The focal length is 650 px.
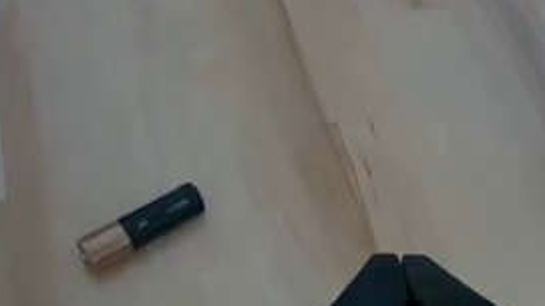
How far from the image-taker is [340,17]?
345 mm

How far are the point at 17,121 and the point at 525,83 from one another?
247 mm

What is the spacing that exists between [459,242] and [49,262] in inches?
6.57

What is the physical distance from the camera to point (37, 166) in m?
0.27

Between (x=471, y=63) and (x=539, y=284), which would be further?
(x=471, y=63)

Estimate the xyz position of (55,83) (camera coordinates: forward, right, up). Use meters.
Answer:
(0.298, -0.095, 0.030)

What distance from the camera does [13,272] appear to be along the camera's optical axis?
24.8 cm

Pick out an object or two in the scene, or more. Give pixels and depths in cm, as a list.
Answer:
- mid-table battery (141, 226): 25.2 cm

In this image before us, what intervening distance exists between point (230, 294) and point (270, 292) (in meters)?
0.02

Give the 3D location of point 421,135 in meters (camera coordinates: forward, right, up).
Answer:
(0.308, 0.072, 0.008)

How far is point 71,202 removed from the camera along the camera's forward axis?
0.27 meters

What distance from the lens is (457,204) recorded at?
0.946 feet

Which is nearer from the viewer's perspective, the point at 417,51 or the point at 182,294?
the point at 182,294

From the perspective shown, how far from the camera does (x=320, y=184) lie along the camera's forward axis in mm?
286

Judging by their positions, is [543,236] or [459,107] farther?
[459,107]

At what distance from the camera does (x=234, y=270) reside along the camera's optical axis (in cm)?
25.9

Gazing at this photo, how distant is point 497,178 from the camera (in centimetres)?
29.9
